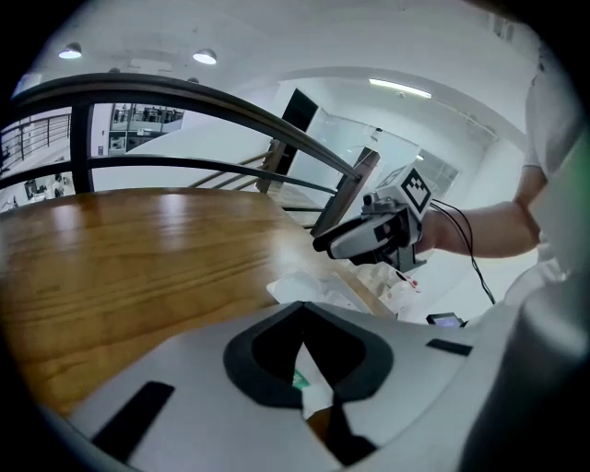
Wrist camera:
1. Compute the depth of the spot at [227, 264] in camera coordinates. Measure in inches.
8.5 inches
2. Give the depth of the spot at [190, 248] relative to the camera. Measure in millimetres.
201 millimetres
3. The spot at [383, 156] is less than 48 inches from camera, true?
no
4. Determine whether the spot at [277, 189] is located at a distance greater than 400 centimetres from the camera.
no
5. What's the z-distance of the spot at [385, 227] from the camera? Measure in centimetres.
16.6 centimetres
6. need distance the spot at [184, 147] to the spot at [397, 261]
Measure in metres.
2.053 metres
